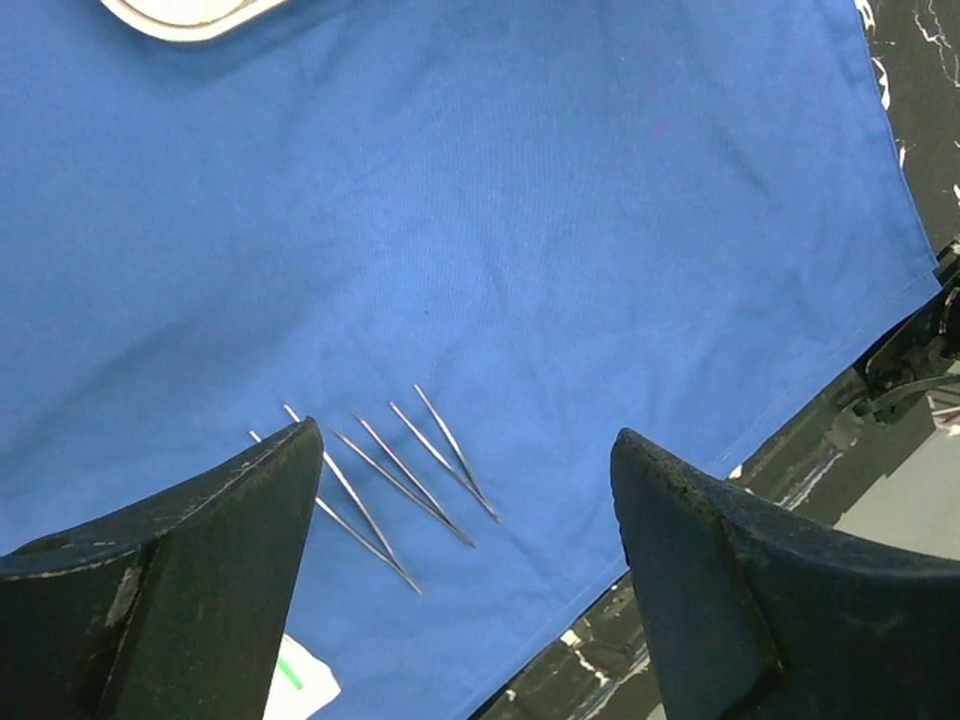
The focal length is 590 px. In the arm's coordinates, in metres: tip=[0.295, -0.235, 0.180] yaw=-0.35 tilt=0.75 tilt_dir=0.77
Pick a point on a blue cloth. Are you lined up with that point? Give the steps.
Blue cloth: at (585, 218)
Spot straight below the gripper: (345, 340)
Error right in the image: about 0.134 m
Error up in the image: about 0.062 m
Image right, in the arm's axes = (cos(yaw), sin(yaw)) = (cos(-0.35), sin(-0.35)) = (0.939, -0.343)
Image up, in the arm's axes = (-sin(yaw), cos(yaw)) = (0.343, 0.939)
Move = error right * image right + error up * image up = 0.134 * (0.939, -0.343) + 0.062 * (0.343, 0.939) = (0.147, 0.012) m
Target = tip + move = (0.295, -0.235) + (0.147, 0.012) = (0.442, -0.223) m
Distance to move = sqrt(0.147^2 + 0.012^2) = 0.147 m
Lined up (within 0.02 m)? 0.147 >= 0.02, so no
